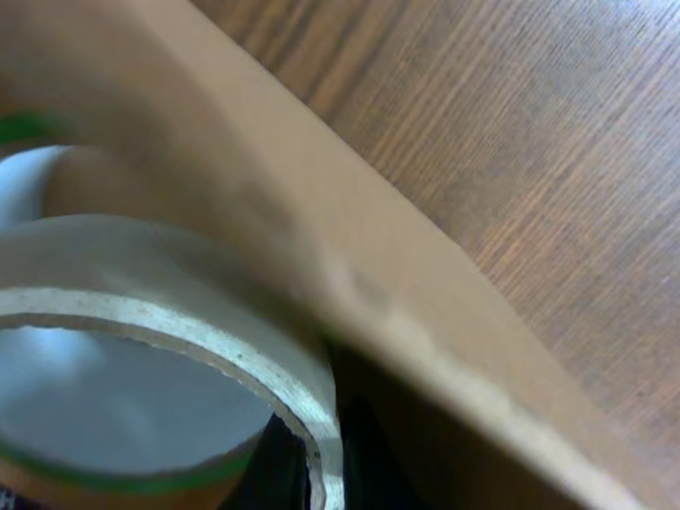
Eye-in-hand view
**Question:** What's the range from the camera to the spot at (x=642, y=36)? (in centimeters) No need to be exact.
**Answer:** Looking through the camera, the spot at (x=642, y=36) is about 13 centimeters away.

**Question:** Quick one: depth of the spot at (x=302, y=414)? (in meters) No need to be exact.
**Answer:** Along the camera's viewing axis, the spot at (x=302, y=414) is 0.08 meters out.

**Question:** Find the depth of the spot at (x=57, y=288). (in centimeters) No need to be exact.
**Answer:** The depth of the spot at (x=57, y=288) is 6 centimeters.

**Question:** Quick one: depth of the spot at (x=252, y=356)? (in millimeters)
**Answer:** Looking through the camera, the spot at (x=252, y=356) is about 72 millimeters away.

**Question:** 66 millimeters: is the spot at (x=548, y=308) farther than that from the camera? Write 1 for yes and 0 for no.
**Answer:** 1

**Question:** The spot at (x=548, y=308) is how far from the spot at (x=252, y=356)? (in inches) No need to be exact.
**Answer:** Measured point to point, the spot at (x=252, y=356) and the spot at (x=548, y=308) are 5 inches apart.

